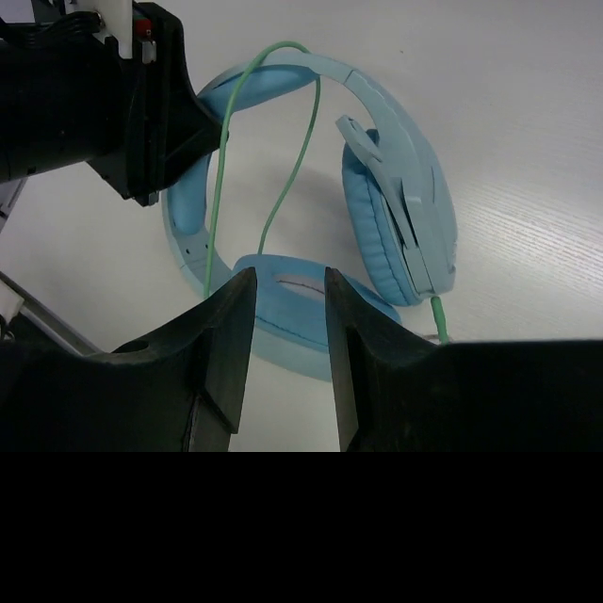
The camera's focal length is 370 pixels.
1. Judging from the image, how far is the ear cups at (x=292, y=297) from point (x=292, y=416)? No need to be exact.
20 cm.
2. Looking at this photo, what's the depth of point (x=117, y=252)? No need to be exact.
47 cm.
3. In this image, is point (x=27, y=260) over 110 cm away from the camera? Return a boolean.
False
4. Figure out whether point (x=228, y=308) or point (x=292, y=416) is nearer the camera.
Point (x=228, y=308).
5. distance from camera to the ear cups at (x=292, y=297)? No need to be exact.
23 cm.
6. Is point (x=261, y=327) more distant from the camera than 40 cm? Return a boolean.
False
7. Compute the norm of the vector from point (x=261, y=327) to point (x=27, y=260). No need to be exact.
47 cm.
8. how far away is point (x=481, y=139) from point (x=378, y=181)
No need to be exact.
20 cm.
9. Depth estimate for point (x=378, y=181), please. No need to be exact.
21 cm.
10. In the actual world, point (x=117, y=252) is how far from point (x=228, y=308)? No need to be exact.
42 cm.
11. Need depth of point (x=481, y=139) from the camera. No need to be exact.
35 cm.
